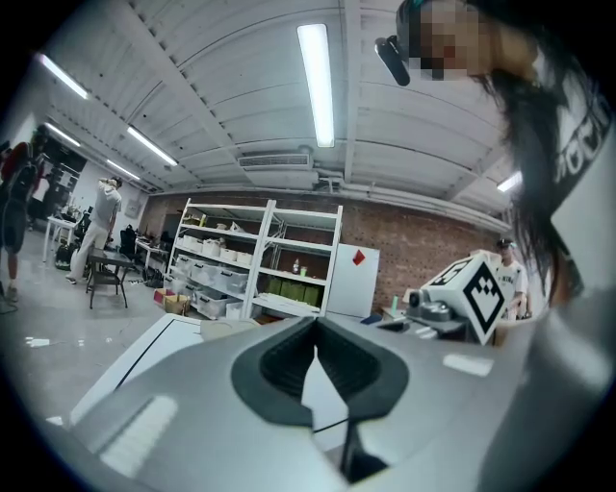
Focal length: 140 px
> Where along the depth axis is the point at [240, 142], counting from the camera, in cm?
203.4
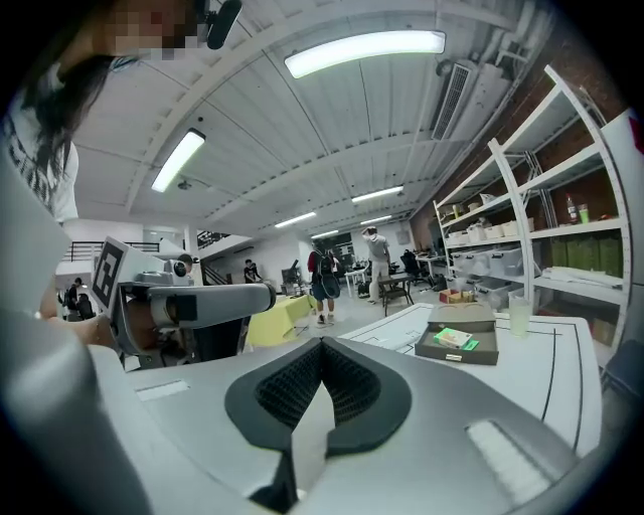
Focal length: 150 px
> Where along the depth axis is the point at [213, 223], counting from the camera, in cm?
353.3
